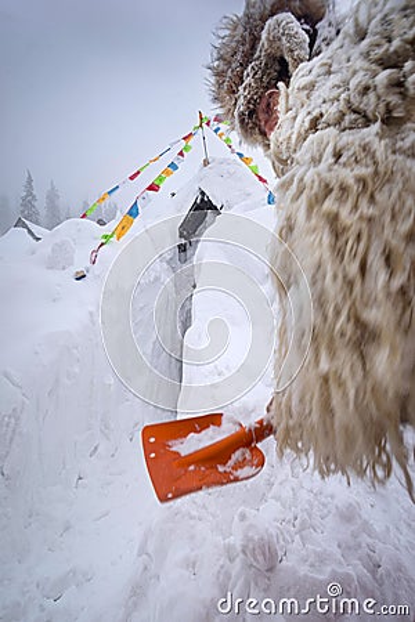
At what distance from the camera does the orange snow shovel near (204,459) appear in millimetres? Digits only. 770
